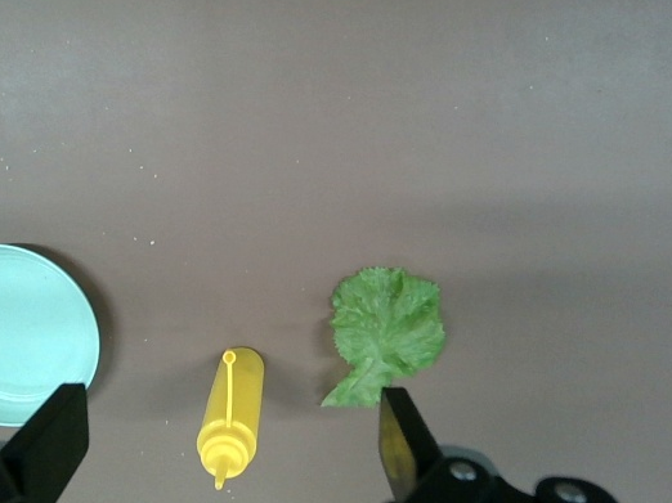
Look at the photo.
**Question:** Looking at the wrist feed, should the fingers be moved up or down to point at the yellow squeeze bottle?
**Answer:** Down

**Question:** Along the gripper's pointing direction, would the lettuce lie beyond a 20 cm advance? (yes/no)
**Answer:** Yes

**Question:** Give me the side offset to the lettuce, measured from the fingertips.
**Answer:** Right by 13.4 cm

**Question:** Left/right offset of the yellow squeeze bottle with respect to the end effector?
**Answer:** Left by 2.2 cm

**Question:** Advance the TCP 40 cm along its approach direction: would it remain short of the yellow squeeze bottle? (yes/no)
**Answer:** No

